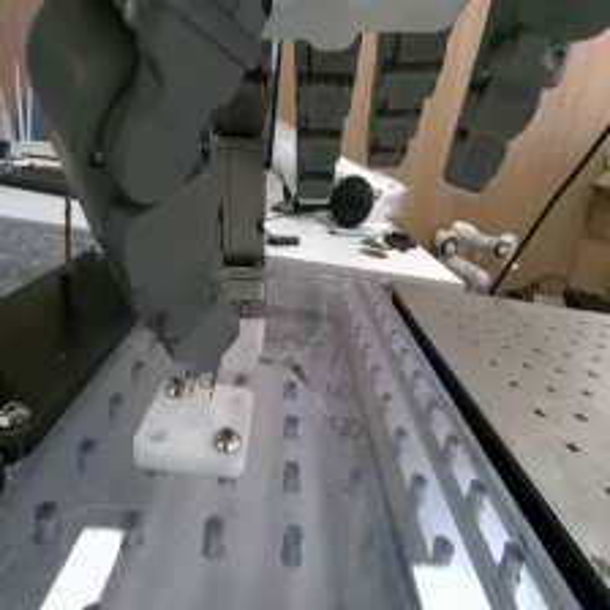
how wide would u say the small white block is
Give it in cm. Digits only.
4.0
